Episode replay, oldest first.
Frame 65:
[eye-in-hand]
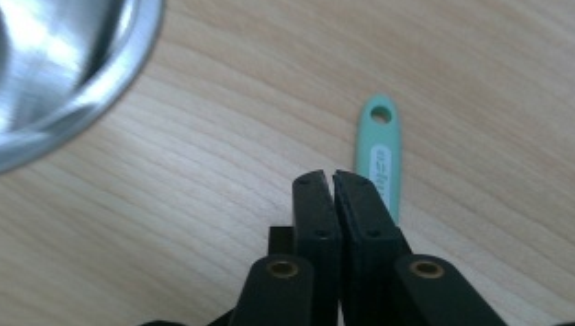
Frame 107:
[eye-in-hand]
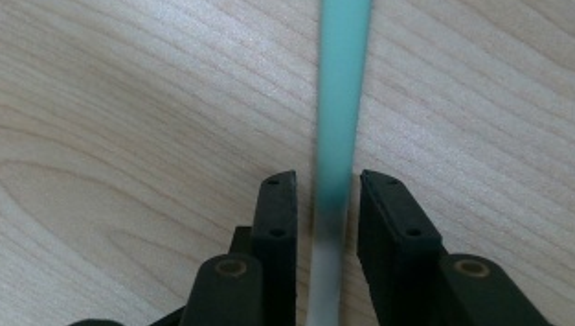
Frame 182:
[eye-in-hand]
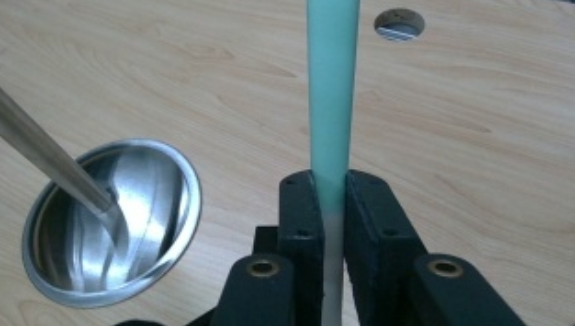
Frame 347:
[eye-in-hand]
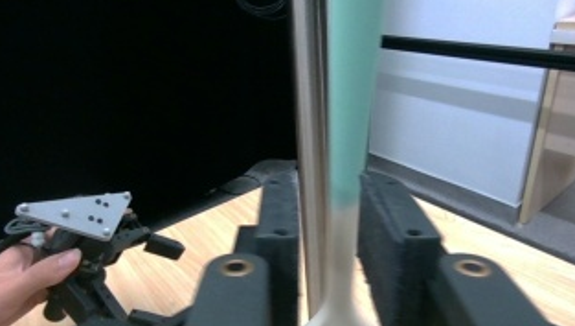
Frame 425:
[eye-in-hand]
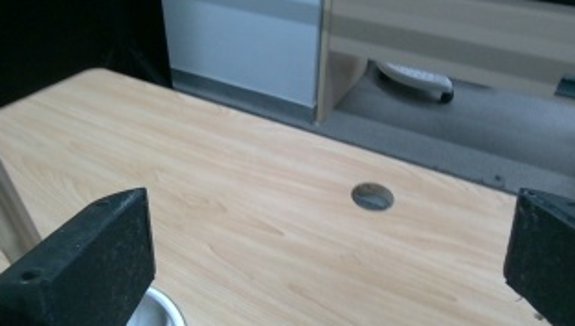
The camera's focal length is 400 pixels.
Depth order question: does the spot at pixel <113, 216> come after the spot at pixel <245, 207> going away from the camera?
No.
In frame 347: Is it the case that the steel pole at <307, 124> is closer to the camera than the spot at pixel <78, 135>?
Yes.
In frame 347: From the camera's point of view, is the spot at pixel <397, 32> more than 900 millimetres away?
Yes.
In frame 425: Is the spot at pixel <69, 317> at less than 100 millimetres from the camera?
Yes.
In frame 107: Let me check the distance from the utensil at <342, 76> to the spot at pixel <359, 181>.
It's about 30 millimetres.
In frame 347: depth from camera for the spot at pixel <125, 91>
It's about 1265 millimetres away.
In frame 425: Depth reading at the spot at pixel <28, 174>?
Roughly 483 millimetres.
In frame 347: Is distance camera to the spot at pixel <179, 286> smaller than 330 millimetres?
No.
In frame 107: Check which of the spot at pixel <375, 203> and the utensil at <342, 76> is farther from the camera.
The utensil at <342, 76> is further away.
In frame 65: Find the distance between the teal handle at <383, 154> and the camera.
138 millimetres or so.
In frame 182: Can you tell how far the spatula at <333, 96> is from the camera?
Roughly 87 millimetres from the viewpoint.
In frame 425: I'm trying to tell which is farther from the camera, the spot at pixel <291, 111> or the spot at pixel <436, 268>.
The more distant is the spot at pixel <291, 111>.
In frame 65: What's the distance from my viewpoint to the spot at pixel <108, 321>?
I'd estimate 120 millimetres.
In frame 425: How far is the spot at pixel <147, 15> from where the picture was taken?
Close to 1559 millimetres.
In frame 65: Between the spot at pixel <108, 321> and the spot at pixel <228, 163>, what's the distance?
Close to 62 millimetres.
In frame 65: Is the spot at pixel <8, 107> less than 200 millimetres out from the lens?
Yes.
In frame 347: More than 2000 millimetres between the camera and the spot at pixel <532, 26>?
No.
